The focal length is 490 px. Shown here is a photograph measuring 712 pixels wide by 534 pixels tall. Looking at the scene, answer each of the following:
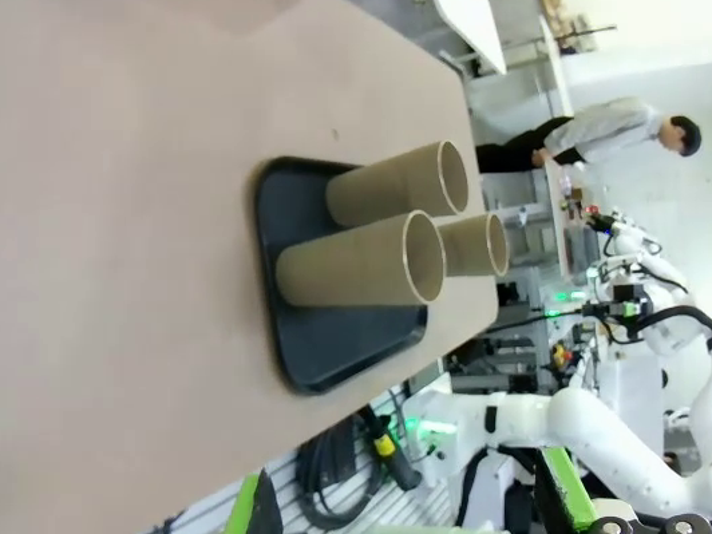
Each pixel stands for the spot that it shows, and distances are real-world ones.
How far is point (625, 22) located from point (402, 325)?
4800 mm

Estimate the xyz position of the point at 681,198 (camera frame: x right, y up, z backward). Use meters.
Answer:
(3.345, 0.743, -4.227)

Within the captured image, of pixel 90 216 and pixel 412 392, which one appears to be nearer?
pixel 90 216

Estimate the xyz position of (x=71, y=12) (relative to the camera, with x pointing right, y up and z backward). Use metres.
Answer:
(-0.241, 0.216, -0.323)

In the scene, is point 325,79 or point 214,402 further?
point 325,79

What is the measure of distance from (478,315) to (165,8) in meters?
0.815

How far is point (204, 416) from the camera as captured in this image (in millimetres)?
403

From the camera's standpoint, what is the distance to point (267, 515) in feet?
0.377

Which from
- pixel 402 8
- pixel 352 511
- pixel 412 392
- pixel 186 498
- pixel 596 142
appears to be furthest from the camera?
pixel 402 8

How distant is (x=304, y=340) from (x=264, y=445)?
4.87 inches

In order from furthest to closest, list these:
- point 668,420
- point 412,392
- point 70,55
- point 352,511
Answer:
point 668,420 → point 412,392 → point 352,511 → point 70,55

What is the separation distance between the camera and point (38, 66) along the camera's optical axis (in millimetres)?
300

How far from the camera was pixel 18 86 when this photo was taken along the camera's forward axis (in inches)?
11.25

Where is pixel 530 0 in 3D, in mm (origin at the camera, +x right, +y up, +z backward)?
(1495, 2358, -3659)

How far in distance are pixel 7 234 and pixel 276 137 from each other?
0.321 metres

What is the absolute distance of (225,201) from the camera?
1.509ft

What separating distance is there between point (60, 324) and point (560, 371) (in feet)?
7.695

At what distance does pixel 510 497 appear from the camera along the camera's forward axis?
2209 millimetres

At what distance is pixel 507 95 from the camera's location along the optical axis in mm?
3812

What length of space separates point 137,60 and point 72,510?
0.373 metres

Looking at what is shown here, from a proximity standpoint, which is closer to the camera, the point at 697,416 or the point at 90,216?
the point at 90,216

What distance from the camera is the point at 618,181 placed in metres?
4.659

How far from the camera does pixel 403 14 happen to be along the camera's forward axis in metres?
3.098
